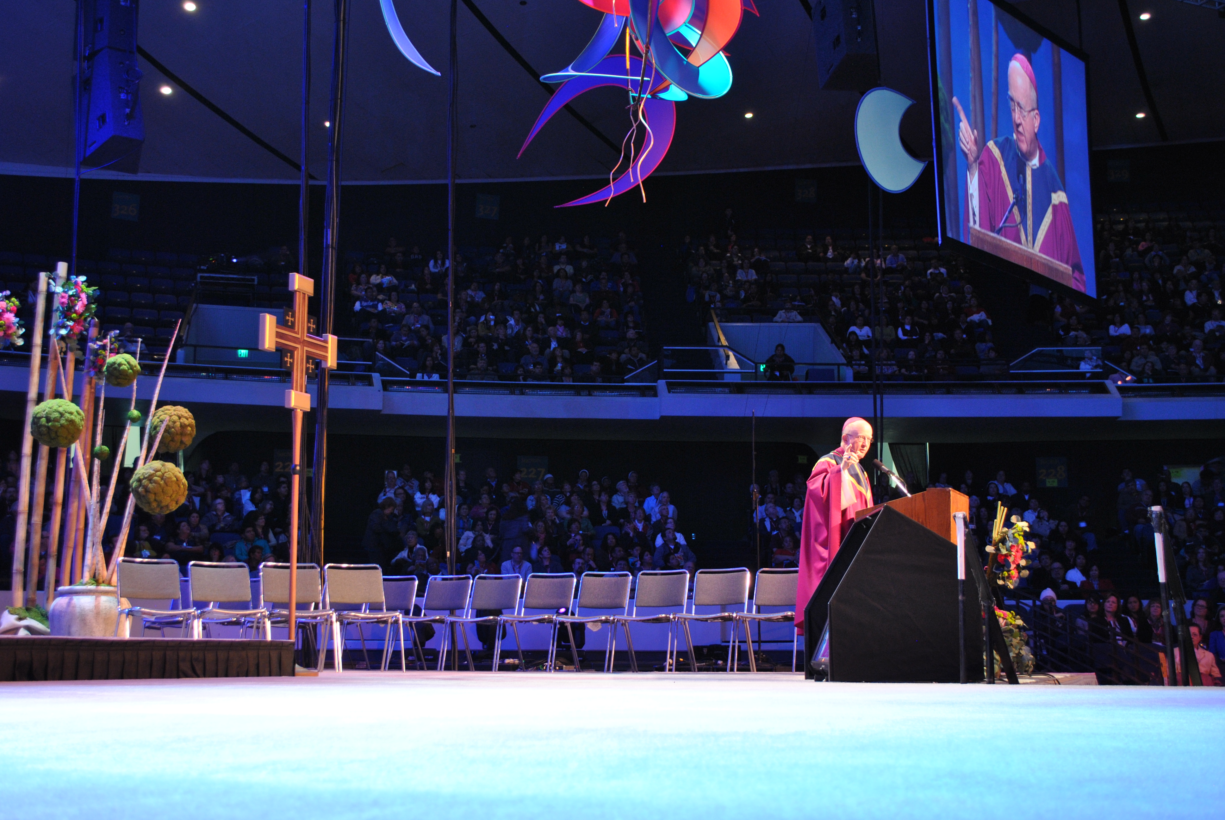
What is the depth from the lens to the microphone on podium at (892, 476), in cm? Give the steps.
Edges: (873, 459), (909, 496)
Real size parallel to the image plane ≈ 23.7 cm
Size in pixels = √((909 - 873)² + (496 - 459)²) = 52 px
Focal length ≈ 1080 px
Distance from the camera = focal length · real size / size in pixels = 1080 · 23.7 / 52 = 492.2 cm
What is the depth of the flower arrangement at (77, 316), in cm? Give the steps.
Edges: (80, 275), (74, 348)
Real size parallel to the image plane ≈ 35.9 cm
Size in pixels = √((80 - 74)² + (348 - 275)²) = 73 px
Distance from the camera = focal length · real size / size in pixels = 1080 · 35.9 / 73 = 531.1 cm
